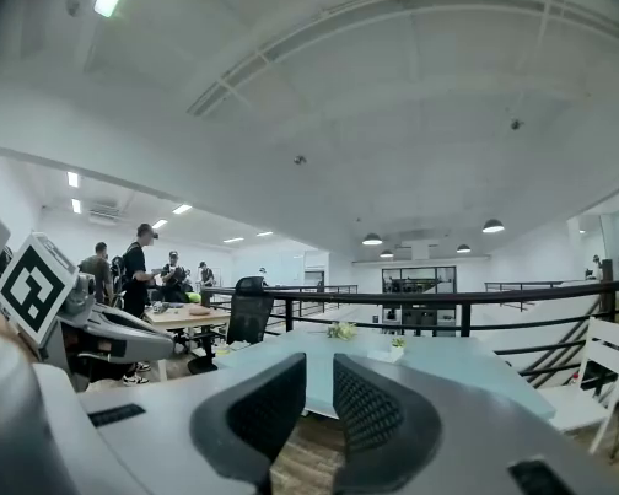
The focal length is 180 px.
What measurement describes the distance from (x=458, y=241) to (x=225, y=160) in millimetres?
7012

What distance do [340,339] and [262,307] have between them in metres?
0.808

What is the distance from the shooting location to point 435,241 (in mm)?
5679

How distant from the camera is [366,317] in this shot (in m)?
6.722

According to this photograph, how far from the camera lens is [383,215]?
5403 mm

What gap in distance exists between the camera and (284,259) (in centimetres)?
626.5

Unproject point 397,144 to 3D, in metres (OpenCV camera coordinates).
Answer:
(1.530, -1.871, 2.922)

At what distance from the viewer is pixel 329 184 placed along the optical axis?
168.31 inches

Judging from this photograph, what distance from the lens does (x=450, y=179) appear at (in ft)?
11.371

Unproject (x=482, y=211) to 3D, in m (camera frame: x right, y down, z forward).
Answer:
(4.942, -1.156, 4.131)

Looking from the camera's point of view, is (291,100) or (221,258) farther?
(221,258)

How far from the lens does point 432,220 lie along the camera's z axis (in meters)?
5.248

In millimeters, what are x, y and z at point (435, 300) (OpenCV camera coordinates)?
(815, 330, 1020)

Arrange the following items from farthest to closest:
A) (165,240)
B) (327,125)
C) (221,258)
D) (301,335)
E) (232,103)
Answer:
(221,258) > (165,240) > (327,125) > (232,103) > (301,335)

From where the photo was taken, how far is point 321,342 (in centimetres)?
95.9

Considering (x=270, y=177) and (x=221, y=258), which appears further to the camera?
(x=221, y=258)

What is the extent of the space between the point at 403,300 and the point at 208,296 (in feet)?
7.767

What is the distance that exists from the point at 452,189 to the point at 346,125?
306.3 centimetres

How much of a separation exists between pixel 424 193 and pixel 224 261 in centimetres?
672.2

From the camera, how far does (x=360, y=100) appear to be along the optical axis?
2.237 meters

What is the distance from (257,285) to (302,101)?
2.580 m

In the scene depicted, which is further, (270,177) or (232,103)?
(270,177)

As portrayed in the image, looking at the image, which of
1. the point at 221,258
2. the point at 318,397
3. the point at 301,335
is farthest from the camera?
the point at 221,258
